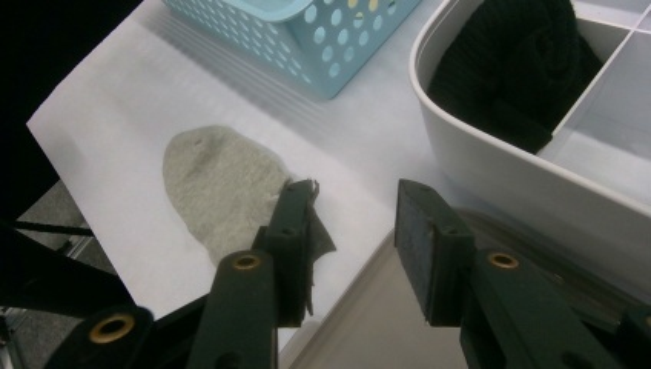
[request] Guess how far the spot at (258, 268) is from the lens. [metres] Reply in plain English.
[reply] From the lens, the spot at (258, 268) is about 0.068 m away.
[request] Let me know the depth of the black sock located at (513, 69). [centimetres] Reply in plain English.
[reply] The range from the camera to the black sock located at (513, 69) is 13.6 cm.
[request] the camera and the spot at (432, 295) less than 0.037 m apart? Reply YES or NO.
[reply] NO
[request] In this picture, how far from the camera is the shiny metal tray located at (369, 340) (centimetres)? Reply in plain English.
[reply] The shiny metal tray located at (369, 340) is at a depth of 16.6 cm.
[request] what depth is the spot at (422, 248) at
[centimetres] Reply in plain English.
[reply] The spot at (422, 248) is at a depth of 7.9 cm.
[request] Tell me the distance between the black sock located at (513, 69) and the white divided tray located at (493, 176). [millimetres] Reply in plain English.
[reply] A string stretched from the black sock located at (513, 69) to the white divided tray located at (493, 176) would measure 45 mm.
